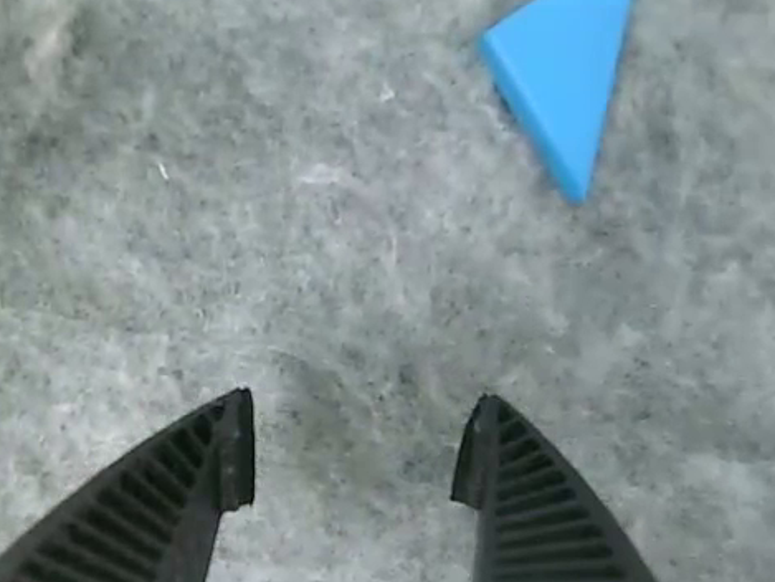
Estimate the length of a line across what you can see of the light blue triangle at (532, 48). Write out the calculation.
Physical size ≈ 2.4 cm
Edges: (480, 36), (615, 68)
Apparent size = √((615 − 480)² + (68 − 36)²) = 139 px
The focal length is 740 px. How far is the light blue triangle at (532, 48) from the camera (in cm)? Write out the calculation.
Distance = focal length × physical size / apparent size = 740 × 2.4 / 139 = 12.8 cm
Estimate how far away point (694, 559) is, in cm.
14.8
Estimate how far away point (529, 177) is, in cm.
13.9
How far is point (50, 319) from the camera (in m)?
0.138
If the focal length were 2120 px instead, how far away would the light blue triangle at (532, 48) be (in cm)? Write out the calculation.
Distance = focal length × physical size / apparent size = 2120 × 2.4 / 139 = 36.6 cm
